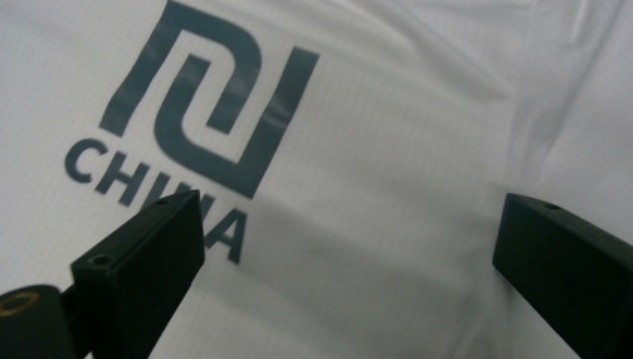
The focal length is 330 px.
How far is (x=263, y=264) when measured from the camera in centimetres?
11.7

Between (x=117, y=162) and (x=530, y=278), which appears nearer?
(x=530, y=278)

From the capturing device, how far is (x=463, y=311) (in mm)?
122

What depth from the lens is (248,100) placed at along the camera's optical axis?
137 millimetres

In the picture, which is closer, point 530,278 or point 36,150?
point 530,278

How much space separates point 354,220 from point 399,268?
2.5 centimetres

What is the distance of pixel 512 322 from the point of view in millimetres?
100

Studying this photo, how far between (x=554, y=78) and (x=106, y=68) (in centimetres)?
19.4

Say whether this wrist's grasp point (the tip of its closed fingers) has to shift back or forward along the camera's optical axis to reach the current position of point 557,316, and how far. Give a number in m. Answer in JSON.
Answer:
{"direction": "back", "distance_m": 0.036}

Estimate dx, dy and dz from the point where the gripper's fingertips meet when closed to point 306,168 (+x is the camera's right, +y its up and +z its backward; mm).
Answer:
(-13, 11, -24)

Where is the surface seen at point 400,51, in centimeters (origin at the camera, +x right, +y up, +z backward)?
(3.6, 5.5, -13.9)

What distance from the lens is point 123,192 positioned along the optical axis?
13.3 cm

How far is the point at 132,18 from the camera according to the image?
0.154m

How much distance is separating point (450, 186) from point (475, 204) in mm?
12

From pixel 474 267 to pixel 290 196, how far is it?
65 mm

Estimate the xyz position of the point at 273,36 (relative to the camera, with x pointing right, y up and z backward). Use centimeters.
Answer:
(-1.9, 6.5, -14.7)

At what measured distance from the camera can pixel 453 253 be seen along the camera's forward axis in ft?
0.367

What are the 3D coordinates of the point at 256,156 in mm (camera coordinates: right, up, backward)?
(-26, 10, -140)

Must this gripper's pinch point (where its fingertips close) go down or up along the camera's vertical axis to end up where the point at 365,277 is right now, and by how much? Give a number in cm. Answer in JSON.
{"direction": "down", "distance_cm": 3.2}

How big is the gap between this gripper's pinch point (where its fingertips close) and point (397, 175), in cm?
3.1

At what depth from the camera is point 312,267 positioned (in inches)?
4.91

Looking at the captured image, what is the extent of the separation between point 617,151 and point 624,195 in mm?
17

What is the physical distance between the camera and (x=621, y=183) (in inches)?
4.80

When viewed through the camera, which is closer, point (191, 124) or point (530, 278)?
point (530, 278)

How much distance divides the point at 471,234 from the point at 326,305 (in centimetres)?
6.1
